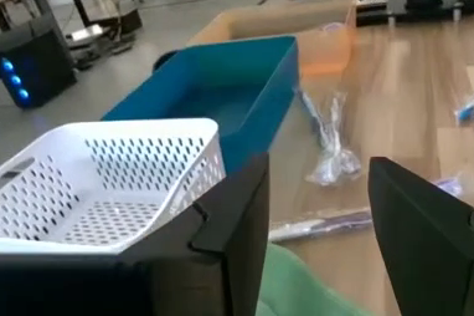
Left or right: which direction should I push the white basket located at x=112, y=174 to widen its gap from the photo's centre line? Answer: left
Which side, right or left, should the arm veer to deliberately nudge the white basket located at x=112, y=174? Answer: left
